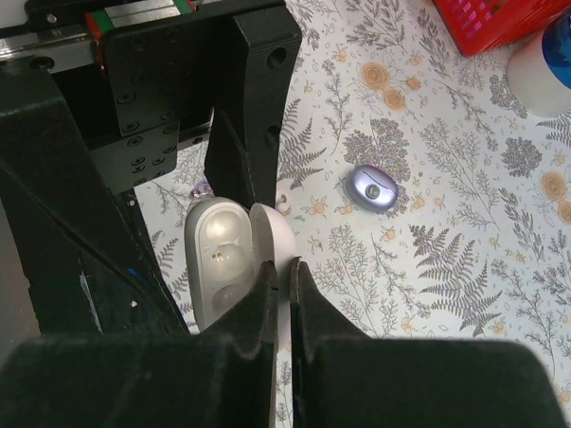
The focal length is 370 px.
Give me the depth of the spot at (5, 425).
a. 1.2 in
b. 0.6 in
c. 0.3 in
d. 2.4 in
a
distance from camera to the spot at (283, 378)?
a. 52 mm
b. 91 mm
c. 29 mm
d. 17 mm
b
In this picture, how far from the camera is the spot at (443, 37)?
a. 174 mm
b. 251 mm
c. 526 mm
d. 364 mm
c
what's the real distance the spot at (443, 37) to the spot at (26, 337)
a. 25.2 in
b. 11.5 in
a
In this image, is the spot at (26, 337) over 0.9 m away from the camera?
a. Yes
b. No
b
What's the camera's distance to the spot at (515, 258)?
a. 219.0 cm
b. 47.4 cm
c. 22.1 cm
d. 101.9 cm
b
